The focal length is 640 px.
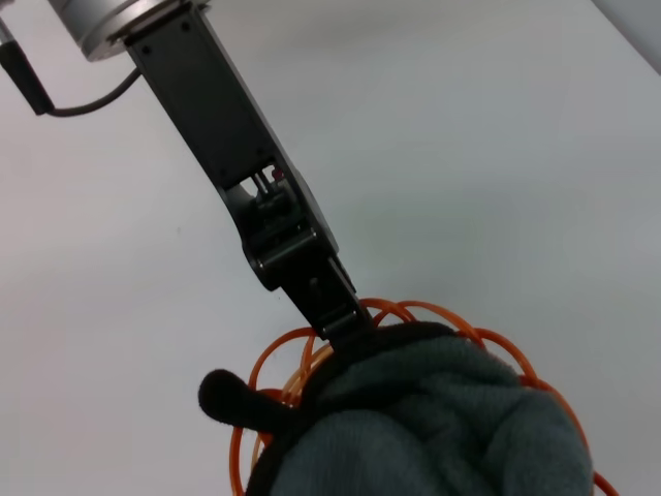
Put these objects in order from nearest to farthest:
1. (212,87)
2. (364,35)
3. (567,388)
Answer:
(212,87), (567,388), (364,35)

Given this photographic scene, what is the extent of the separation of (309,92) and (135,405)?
238 millimetres

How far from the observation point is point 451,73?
0.45 meters

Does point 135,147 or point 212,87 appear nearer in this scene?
point 212,87

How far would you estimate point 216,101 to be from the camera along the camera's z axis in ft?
0.60

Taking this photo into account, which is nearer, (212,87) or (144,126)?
(212,87)

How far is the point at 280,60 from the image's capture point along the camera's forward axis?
0.46m

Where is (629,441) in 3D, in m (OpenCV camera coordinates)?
(0.177, 0.112, 0.362)

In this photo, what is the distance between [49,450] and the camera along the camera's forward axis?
372 mm

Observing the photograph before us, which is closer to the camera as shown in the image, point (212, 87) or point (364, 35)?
point (212, 87)

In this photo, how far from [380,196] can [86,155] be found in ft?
0.65

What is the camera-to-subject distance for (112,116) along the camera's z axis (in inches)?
17.28

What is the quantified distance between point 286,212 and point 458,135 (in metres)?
0.27

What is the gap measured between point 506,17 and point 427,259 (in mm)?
194

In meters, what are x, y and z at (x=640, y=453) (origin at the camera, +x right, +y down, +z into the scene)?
(0.182, 0.118, 0.360)

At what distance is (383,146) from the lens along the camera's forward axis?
43.4 centimetres

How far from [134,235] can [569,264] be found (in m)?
0.27

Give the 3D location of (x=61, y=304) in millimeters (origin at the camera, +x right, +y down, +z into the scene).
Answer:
(-156, 39, 401)

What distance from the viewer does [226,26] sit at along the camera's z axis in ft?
1.54

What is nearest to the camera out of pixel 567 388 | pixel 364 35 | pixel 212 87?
pixel 212 87

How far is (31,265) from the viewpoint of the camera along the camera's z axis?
410 mm

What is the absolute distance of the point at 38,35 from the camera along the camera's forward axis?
0.48 metres

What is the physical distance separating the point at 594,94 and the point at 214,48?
34.2 cm
